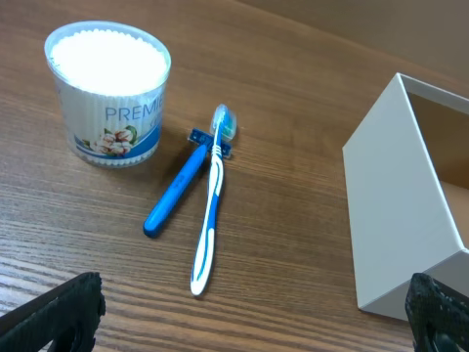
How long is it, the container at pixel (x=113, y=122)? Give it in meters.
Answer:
0.108 m.
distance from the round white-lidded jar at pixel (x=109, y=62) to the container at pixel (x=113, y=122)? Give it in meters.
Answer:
0.042 m.
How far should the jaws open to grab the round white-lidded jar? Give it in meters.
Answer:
0.074 m.
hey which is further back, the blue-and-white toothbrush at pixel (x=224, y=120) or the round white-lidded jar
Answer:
The blue-and-white toothbrush.
